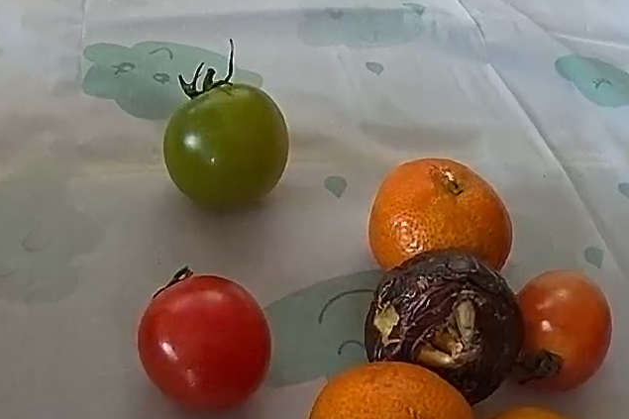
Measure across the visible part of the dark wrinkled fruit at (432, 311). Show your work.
Real size: about 3.8 cm
Endpoints: (378, 288), (519, 350)
Size in the image = sqrt((519 - 378)^2 + (350 - 288)^2) = 154 px
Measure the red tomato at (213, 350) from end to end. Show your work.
Real size: about 3.1 cm
Endpoints: (157, 294), (254, 391)
Size in the image = sqrt((254 - 157)^2 + (391 - 294)^2) = 137 px
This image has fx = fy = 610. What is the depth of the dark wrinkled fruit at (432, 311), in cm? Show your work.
Depth = focal length * real size / size in the image = 610 * 3.8 / 154 = 15.1 cm
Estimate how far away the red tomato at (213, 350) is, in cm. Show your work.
Depth = focal length * real size / size in the image = 610 * 3.1 / 137 = 13.8 cm
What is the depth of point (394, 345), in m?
0.144
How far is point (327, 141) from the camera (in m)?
0.203
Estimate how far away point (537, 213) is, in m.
0.208
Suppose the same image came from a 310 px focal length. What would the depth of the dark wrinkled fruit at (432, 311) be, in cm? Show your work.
Depth = focal length * real size / size in the image = 310 * 3.8 / 154 = 7.6 cm
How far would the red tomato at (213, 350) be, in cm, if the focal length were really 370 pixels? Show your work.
Depth = focal length * real size / size in the image = 370 * 3.1 / 137 = 8.4 cm
